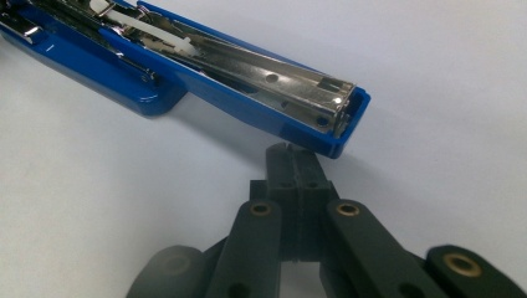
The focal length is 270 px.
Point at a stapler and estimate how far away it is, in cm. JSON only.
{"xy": [142, 54], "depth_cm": 11.0}
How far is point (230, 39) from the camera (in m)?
0.11
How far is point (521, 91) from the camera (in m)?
0.13
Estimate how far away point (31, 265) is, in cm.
10.1
